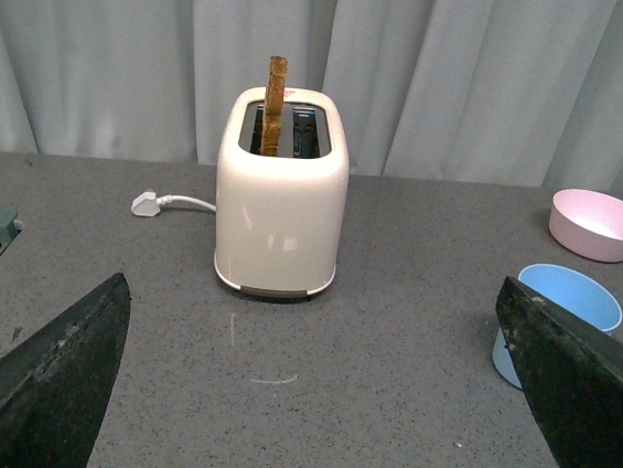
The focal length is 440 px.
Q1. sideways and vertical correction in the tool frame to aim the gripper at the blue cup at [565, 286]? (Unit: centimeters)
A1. Move the gripper 26.5 centimeters to the right and 19.7 centimeters down.

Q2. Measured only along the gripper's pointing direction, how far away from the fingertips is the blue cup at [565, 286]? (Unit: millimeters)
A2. Something like 236 millimeters.

